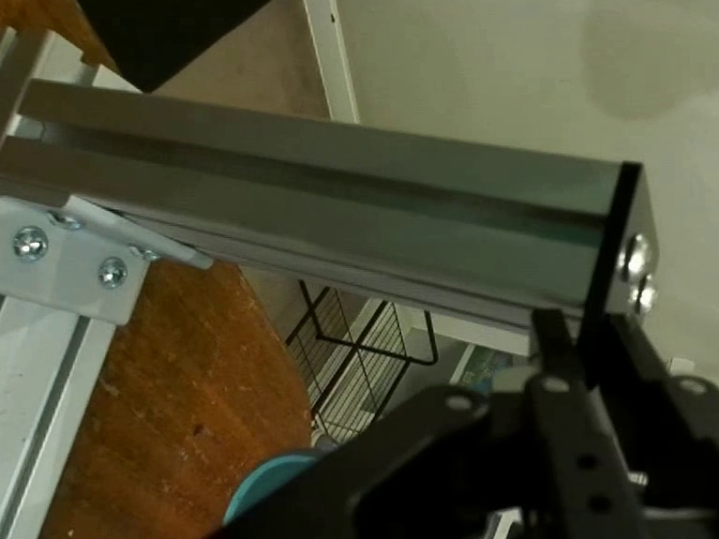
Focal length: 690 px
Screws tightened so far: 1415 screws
**Question:** Is point (353, 496) or is the black end plate @ (619, 223) the farther one from the camera?
**Answer:** The black end plate @ (619, 223).

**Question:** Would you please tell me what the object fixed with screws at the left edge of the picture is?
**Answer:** It is a metal bracket joining the beams.

**Question:** Estimate, in the real 3D scene, the distance from point (162, 512) to point (524, 126). I need it in inches.
**Answer:** ~57 inches.

**Question:** how far between the black end plate @ (619, 223) and point (353, 496)
I need it in inches.
**Answer:** ~4 inches.

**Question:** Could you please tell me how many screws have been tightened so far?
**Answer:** 1415 screws.

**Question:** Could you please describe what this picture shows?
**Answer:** A metal frame made of grooved beams joined by a screwed-on bracket stands over a brown wooden surface, with dark gripper parts in the lower right and a black wire basket in the background.

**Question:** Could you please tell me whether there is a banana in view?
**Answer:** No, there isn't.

